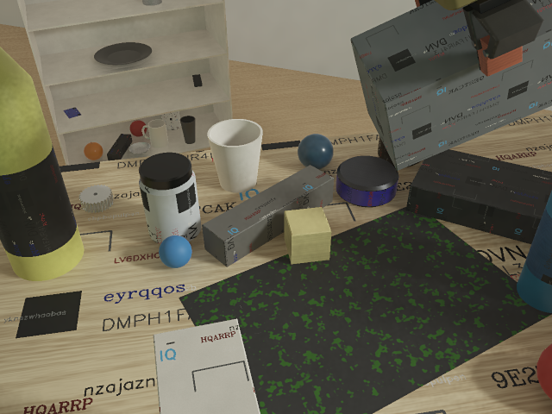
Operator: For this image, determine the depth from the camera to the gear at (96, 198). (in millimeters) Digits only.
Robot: 749
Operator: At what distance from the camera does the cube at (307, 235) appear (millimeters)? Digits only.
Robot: 641
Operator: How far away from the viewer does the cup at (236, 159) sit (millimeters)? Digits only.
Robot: 739
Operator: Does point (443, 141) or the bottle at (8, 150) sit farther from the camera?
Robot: bottle at (8, 150)
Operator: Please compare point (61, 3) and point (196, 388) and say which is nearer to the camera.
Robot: point (196, 388)
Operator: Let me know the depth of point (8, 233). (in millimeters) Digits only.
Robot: 602
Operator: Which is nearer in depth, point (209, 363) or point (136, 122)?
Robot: point (209, 363)
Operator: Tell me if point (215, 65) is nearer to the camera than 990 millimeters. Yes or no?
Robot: no
